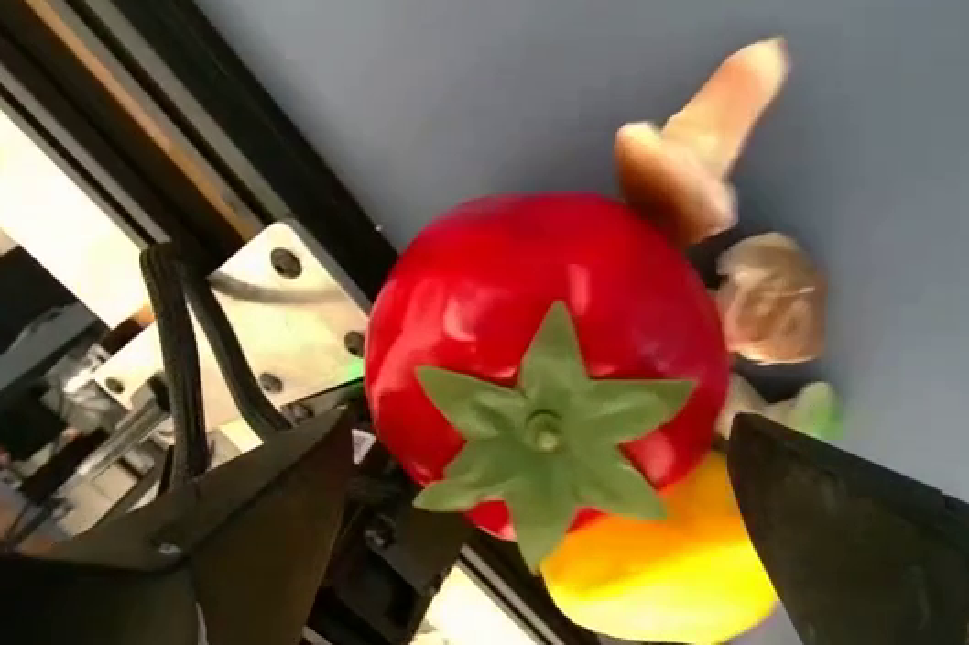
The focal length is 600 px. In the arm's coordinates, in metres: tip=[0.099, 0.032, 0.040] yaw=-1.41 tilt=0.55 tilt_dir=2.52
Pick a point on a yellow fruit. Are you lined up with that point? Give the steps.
Yellow fruit: pixel (665, 546)
Where the gripper would land: (601, 267)
Error right in the picture ≈ 0.033 m
Error up in the picture ≈ -0.041 m
Picture right, in the arm's axes = (cos(yaw), sin(yaw)) = (cos(-1.41), sin(-1.41)) = (0.160, -0.987)
Picture up, in the arm's axes = (-sin(yaw), cos(yaw)) = (0.987, 0.160)
Move = error right * picture right + error up * picture up = 0.033 * (0.160, -0.987) + (-0.041) * (0.987, 0.160) = (-0.035, -0.039) m
Goal = tip + move = (0.099, 0.032) + (-0.035, -0.039) = (0.064, -0.007) m
Length of the move = sqrt((-0.035)^2 + (-0.039)^2) = 0.052 m
Lined up (within 0.02 m)? 0.052 >= 0.02, so no
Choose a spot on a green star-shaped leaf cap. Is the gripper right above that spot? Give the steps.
Green star-shaped leaf cap: pixel (544, 435)
Where the gripper would land: (601, 267)
Error right in the picture ≈ 0.006 m (as if seen from straight overhead; perspective puts the point's pixel left of the landing spot)
Error up in the picture ≈ 0.011 m (as if seen from straight overhead; perspective puts the point's pixel below the landing spot)
Picture right, in the arm's axes = (cos(yaw), sin(yaw)) = (cos(-1.41), sin(-1.41)) = (0.160, -0.987)
Picture up, in the arm's axes = (-sin(yaw), cos(yaw)) = (0.987, 0.160)
Move = error right * picture right + error up * picture up = 0.006 * (0.160, -0.987) + 0.011 * (0.987, 0.160) = (0.012, -0.004) m
Goal = tip + move = (0.099, 0.032) + (0.012, -0.004) = (0.111, 0.028) m
Length of the move = sqrt(0.012^2 + (-0.004)^2) = 0.013 m
Lined up (within 0.02 m)? 0.013 < 0.02, so yes
